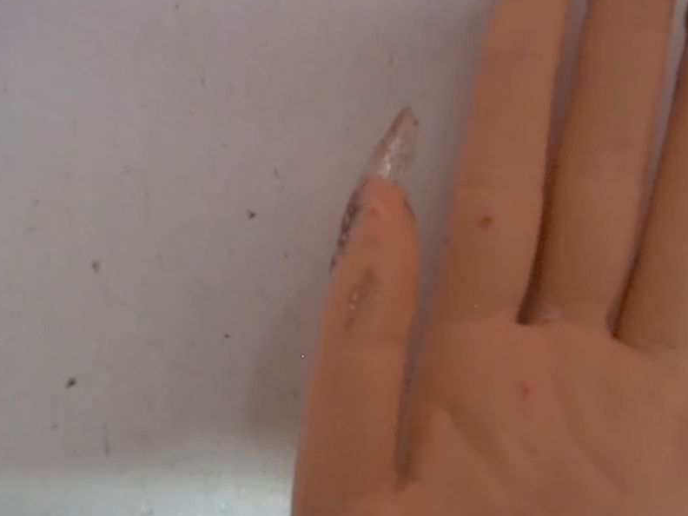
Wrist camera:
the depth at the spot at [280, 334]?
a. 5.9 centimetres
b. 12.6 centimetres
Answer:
b.
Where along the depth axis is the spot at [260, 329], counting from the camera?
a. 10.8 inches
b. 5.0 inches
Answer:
b.
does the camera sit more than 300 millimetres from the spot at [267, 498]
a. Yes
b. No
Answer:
b.
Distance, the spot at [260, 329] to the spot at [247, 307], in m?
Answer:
0.005 metres
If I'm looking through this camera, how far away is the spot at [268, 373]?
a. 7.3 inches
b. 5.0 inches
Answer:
b.
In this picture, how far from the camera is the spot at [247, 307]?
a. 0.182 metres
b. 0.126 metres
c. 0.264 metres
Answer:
b.
